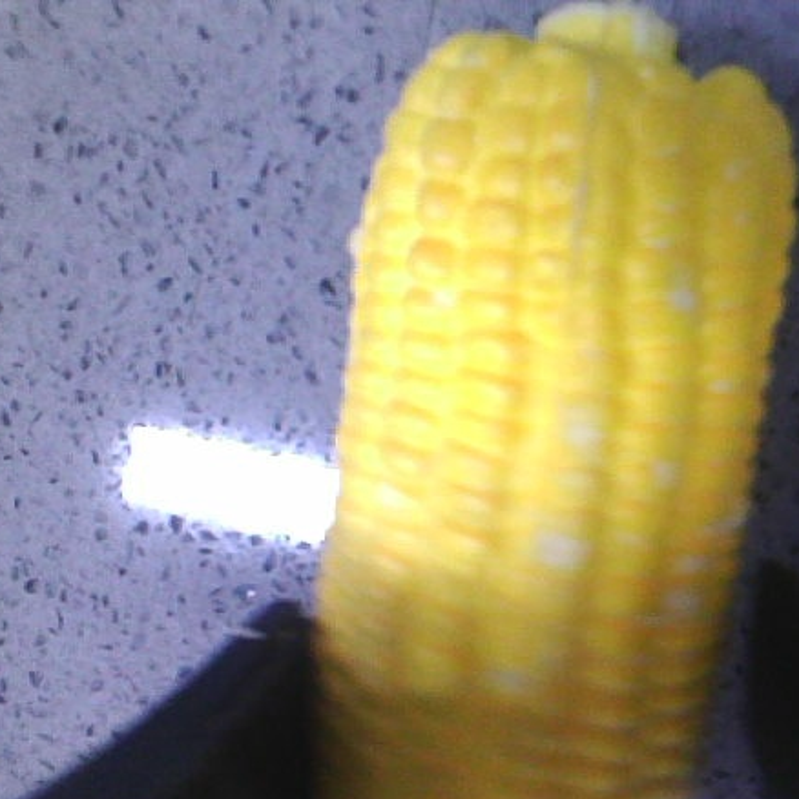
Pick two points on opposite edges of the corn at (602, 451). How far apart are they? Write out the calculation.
True size ≈ 4.9 cm
Opposite edges: (340, 424), (754, 468)
Size in the image = √((754 - 340)² + (468 - 424)²) = 416 px
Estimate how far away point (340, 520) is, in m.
0.106
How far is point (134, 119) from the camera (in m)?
0.143
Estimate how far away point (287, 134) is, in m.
0.141
